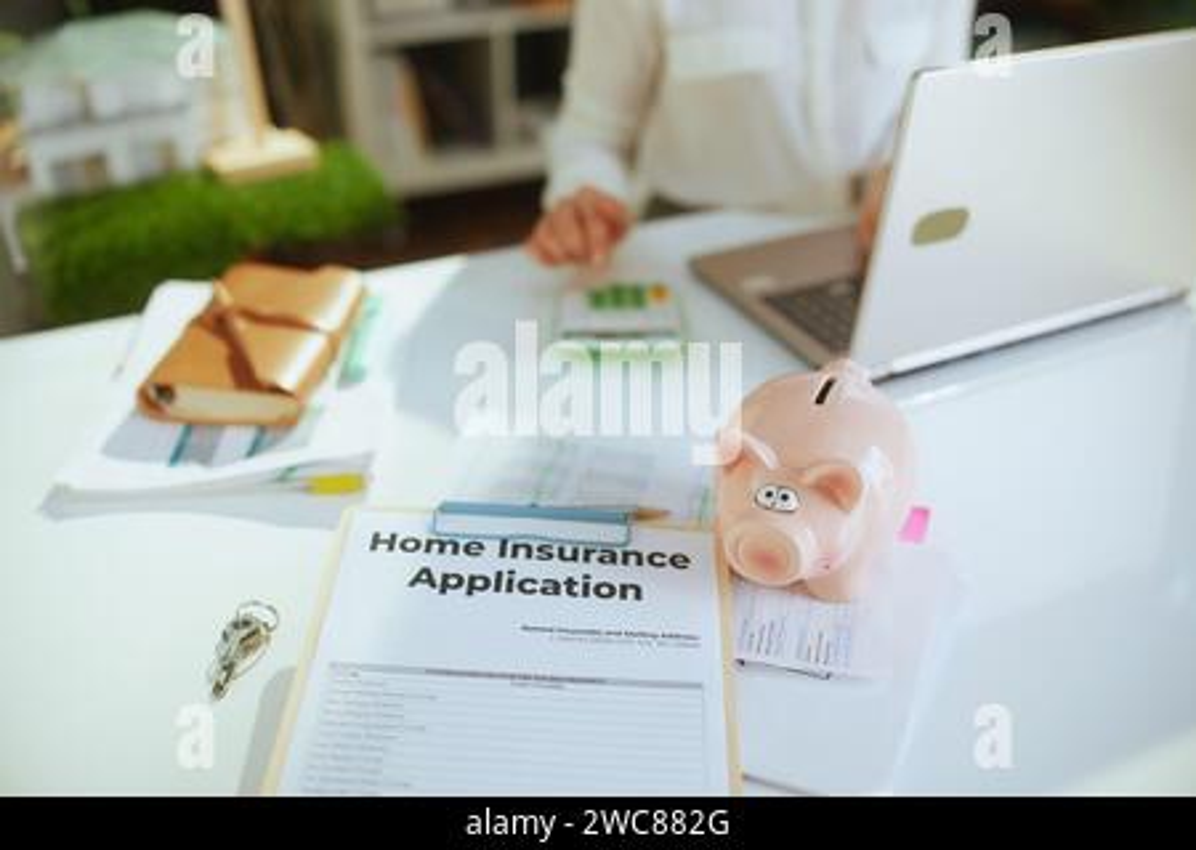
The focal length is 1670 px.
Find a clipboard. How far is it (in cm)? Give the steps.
Position in the image: (519, 529)
Endpoints: (312, 620), (726, 577)
Span in the image = √((726 - 312)² + (620 - 577)²) = 416 px
Physical span ≈ 23.7 cm
Depth = focal length · physical span / span in the image = 1670 · 23.7 / 416 = 95.1 cm
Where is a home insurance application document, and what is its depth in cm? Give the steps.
Position in the image: (511, 670)
Endpoints: (299, 676), (724, 660)
Span in the image = √((724 - 299)² + (676 - 660)²) = 425 px
Physical span ≈ 22.2 cm
Depth = focal length · physical span / span in the image = 1670 · 22.2 / 425 = 87.2 cm
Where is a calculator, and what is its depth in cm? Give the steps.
Position in the image: (620, 314)
Endpoints: (559, 317), (679, 312)
Span in the image = √((679 - 559)² + (317 - 312)²) = 120 px
Physical span ≈ 8.5 cm
Depth = focal length · physical span / span in the image = 1670 · 8.5 / 120 = 118.3 cm
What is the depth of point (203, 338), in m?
1.074
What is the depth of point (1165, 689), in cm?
88.3
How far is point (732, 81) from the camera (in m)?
1.424
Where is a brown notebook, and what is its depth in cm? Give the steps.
Position in the image: (256, 346)
Endpoints: (150, 415), (360, 277)
Span in the image = √((360 - 150)² + (415 - 277)²) = 251 px
Physical span ≈ 16.1 cm
Depth = focal length · physical span / span in the image = 1670 · 16.1 / 251 = 107.1 cm
